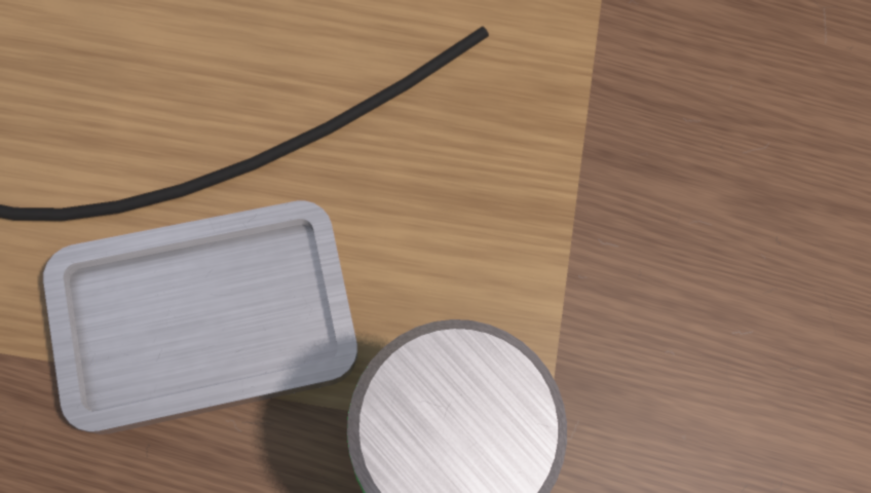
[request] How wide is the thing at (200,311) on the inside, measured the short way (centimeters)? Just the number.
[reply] 6
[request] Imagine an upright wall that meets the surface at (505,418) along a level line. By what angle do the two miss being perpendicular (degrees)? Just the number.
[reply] 0
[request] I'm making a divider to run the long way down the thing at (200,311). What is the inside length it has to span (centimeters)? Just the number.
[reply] 11
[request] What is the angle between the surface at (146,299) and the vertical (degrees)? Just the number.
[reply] 90
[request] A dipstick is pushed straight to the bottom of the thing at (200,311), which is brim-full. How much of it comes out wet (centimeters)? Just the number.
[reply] 1
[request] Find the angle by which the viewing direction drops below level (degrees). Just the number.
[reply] 75
